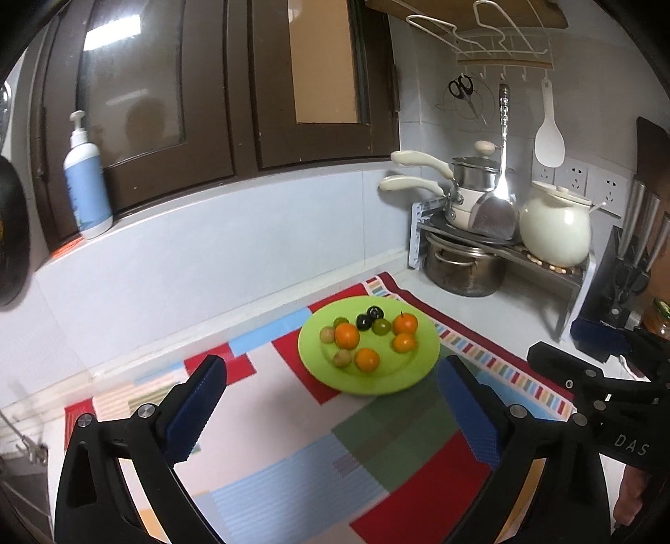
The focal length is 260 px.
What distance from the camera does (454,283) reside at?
0.498 metres

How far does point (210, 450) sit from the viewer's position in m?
0.248

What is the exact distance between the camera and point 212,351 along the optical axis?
0.385 metres

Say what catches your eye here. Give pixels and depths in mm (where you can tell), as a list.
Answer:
- knife block (628, 268)
- pump bottle (86, 184)
- rack (516, 256): 376 mm
- white ceramic pot (557, 226)
- colourful patchwork mat (293, 473): 229 mm
- lime-green plate (413, 377): 320 mm

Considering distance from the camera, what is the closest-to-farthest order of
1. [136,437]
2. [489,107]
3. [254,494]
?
[136,437]
[254,494]
[489,107]

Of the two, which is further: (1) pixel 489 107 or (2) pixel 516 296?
(2) pixel 516 296

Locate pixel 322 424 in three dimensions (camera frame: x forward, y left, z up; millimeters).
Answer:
(287, 12, -175)

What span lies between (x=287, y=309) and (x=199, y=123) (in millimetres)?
359

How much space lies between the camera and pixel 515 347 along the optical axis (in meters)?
0.356

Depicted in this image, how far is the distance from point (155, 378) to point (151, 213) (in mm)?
262

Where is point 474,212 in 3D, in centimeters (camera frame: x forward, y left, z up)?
(42.5, -27.1, 13.5)

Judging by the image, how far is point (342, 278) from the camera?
51.0 centimetres

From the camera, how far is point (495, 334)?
1.282 feet

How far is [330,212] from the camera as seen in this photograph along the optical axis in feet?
1.474

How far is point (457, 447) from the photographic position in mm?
233

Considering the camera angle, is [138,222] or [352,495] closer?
[352,495]

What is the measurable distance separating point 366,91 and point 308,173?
0.271 metres

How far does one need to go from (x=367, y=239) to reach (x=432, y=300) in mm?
185
